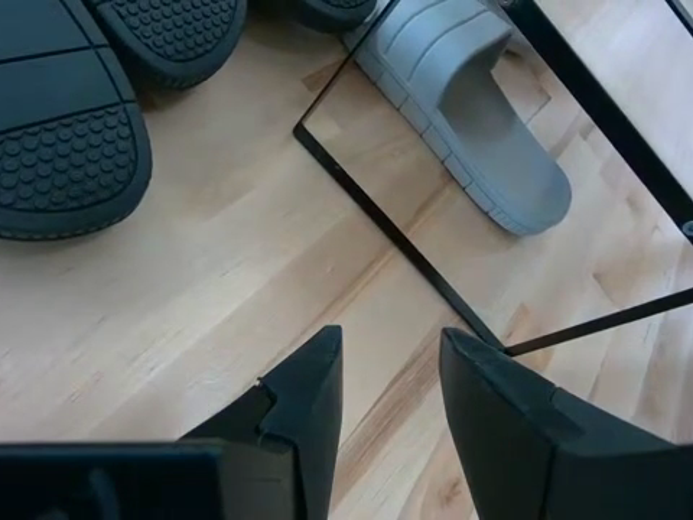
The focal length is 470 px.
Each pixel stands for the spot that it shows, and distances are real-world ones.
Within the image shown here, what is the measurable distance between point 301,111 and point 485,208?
0.149 metres

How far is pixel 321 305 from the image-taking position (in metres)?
0.242

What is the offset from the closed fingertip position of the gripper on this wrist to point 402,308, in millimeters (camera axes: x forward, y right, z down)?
(154, 20, 7)

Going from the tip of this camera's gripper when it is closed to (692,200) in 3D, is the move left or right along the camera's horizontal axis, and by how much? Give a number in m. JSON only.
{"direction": "right", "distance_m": 0.138}

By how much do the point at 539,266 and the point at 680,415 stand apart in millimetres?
189

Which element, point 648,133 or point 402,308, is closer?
point 648,133

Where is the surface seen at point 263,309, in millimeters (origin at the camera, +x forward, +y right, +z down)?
(229, -41, 24)

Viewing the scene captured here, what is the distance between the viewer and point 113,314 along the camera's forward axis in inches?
7.95

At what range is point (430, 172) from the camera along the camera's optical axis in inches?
12.93

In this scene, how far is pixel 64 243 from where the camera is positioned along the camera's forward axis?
203 mm

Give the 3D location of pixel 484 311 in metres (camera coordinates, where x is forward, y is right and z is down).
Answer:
(0.313, 0.093, 0.035)

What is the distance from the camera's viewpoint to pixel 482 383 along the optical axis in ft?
0.259

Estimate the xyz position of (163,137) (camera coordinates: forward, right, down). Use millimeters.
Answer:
(239, -93, -62)

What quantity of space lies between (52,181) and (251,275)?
0.093 metres

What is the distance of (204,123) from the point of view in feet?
0.822

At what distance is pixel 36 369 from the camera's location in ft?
0.602

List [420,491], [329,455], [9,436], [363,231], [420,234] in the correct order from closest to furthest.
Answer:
[329,455], [9,436], [420,491], [363,231], [420,234]

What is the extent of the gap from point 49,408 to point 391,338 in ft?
0.522

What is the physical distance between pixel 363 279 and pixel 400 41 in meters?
0.170

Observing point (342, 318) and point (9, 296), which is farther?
point (342, 318)

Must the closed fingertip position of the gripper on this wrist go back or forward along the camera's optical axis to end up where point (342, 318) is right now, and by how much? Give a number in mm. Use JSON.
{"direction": "forward", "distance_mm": 136}

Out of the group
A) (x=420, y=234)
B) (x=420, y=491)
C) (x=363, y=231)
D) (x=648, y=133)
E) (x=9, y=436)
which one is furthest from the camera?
(x=420, y=234)

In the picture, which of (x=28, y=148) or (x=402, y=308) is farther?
(x=402, y=308)

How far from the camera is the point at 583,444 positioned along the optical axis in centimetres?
5.6

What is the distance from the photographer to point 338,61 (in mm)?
310

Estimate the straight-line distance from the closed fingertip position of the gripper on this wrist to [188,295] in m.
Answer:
0.137

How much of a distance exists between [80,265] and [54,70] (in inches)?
3.11
